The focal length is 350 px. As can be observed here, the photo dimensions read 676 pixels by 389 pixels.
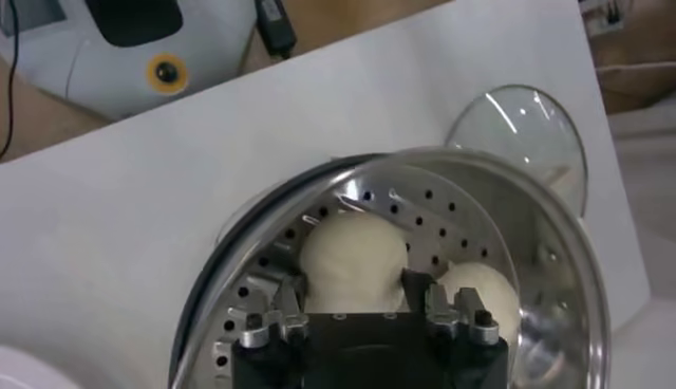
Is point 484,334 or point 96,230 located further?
point 96,230

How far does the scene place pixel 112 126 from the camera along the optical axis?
323 mm

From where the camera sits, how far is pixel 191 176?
1.148 feet

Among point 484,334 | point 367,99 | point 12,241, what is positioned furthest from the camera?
point 367,99

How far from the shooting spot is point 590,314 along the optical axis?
0.25 meters

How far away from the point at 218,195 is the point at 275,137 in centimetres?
8.6

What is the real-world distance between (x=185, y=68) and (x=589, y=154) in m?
0.82

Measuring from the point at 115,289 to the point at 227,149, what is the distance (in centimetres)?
17.1

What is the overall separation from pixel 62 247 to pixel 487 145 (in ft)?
1.65

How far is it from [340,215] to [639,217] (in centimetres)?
97.2

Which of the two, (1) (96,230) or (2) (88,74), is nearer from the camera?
(1) (96,230)

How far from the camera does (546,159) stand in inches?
20.79

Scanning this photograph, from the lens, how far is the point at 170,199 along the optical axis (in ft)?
1.13

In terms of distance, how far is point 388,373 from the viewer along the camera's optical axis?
0.12 metres

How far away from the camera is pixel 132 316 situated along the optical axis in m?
0.33

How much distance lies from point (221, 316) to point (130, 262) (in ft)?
0.54

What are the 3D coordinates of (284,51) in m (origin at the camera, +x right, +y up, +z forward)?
(-0.178, 0.475, 1.103)

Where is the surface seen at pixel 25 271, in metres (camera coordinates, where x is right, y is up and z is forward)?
(-0.276, -0.061, 0.302)

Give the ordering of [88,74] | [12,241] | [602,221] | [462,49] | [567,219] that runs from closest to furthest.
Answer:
[567,219]
[12,241]
[462,49]
[602,221]
[88,74]

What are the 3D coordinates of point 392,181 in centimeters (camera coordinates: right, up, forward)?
(3.9, 1.5, 26.4)

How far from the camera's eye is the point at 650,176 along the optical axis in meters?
1.01

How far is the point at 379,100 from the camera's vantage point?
1.395 ft

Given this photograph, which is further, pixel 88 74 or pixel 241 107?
pixel 88 74
